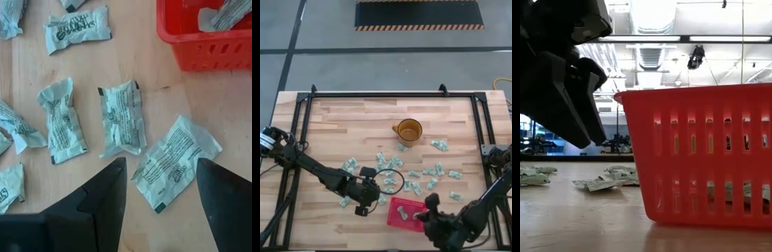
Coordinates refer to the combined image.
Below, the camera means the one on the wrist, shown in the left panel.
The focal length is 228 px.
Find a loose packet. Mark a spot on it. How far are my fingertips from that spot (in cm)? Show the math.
Where the fingertips would meet: pixel (162, 167), depth ≈ 11.0 cm
Loose packet: pixel (174, 160), depth ≈ 14.7 cm
Forward = object depth − fingertip depth = 14.7 − 11.0 = 3.7 cm
Right of the fingertips ≈ 1.1 cm
Down from the fingertips ≈ 0.2 cm
Total distance = √(forward² + right² + down²) = √(3.7² + 1.1² + 0.2²) = 3.9 cm
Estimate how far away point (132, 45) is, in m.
0.17
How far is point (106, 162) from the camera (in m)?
0.15
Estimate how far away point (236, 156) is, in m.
0.14
